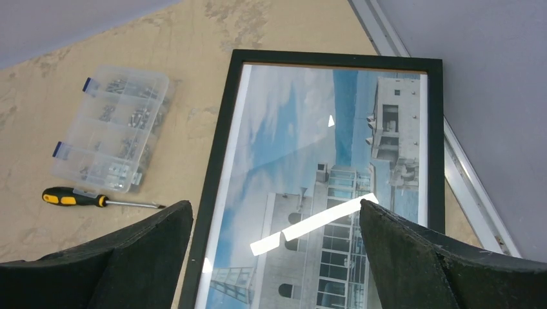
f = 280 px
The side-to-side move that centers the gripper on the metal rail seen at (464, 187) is 274 millimeters right.
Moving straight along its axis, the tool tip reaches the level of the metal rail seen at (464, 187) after 164 millimeters.
